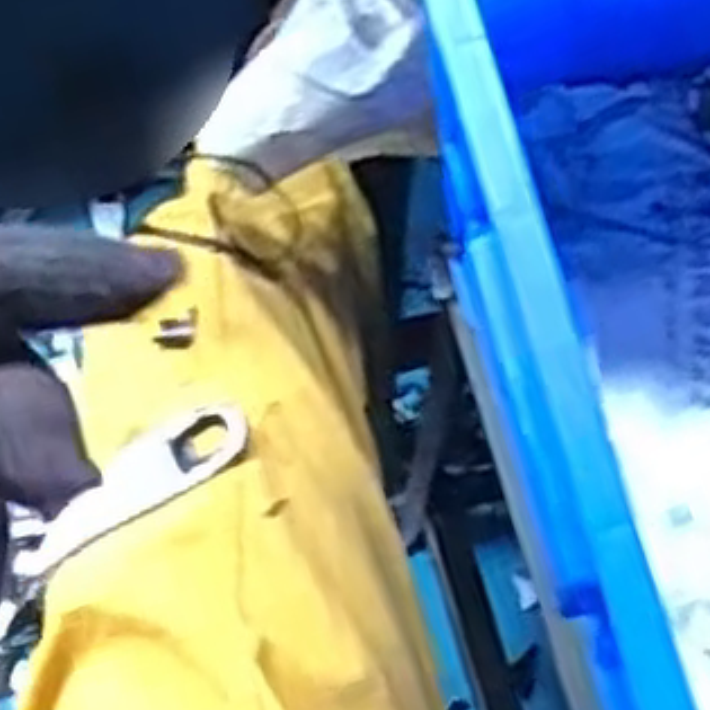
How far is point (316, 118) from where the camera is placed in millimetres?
547

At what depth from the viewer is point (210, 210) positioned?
0.594m

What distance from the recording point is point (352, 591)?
1.762 ft

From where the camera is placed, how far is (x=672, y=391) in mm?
552

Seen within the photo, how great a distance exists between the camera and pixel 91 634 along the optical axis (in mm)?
520

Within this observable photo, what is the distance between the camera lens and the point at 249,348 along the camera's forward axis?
22.45 inches

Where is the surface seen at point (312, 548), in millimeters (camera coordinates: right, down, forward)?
(-15, 70, 529)

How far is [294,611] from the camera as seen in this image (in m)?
0.501

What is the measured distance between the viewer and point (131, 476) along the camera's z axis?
21.43 inches

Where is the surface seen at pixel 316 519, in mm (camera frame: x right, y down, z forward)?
(-14, 61, 541)

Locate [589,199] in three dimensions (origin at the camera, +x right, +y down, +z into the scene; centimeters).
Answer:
(9.2, -6.1, 57.3)

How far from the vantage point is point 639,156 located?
57.2 cm

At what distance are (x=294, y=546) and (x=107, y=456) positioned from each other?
8.1cm

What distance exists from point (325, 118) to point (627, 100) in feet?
0.385
